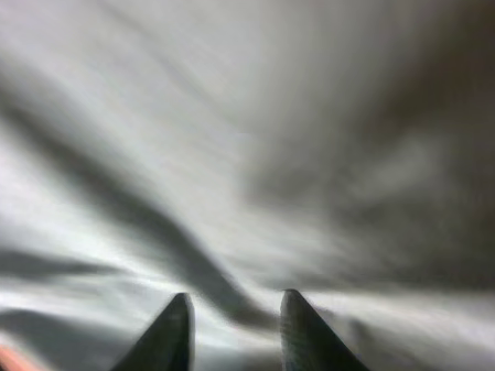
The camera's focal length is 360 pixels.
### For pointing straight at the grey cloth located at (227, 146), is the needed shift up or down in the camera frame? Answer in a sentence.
Nudge it up.

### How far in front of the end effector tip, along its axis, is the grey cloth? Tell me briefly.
Roughly 6.5 cm ahead of the tips.

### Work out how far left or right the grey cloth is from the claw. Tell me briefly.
About 0.3 cm to the left, I think.

